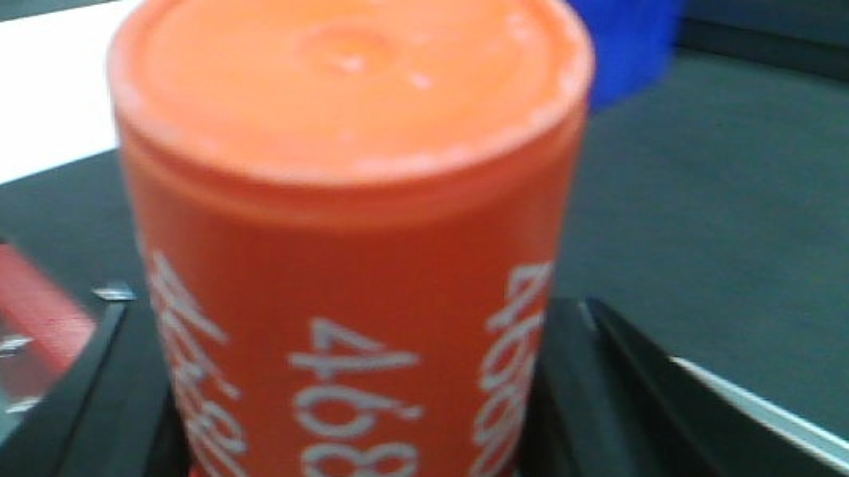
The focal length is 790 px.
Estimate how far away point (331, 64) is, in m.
0.081
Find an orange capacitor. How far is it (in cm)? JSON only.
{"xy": [353, 246], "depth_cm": 6.7}
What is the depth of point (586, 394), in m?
0.089
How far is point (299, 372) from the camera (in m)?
0.074
